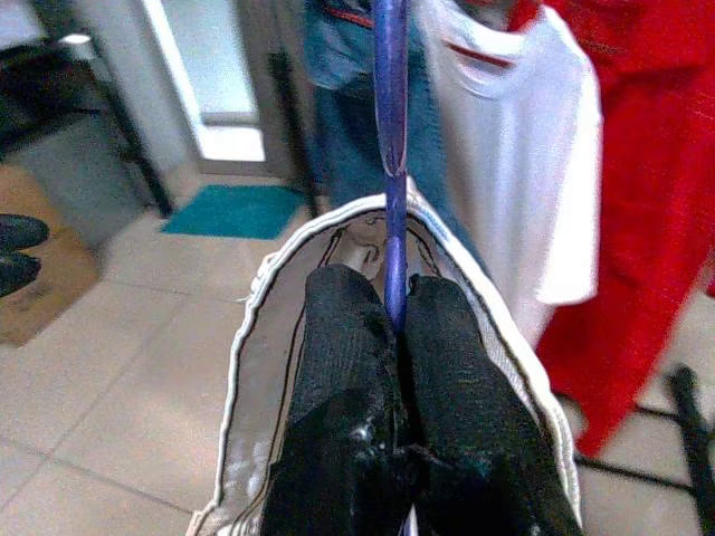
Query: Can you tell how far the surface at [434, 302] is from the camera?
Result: About 8.2 centimeters from the camera.
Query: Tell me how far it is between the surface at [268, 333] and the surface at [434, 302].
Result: My estimate is 7.3 centimeters.
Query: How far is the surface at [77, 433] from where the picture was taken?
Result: I'd estimate 102.9 centimeters.
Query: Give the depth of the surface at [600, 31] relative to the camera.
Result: It's about 38.4 centimeters away.
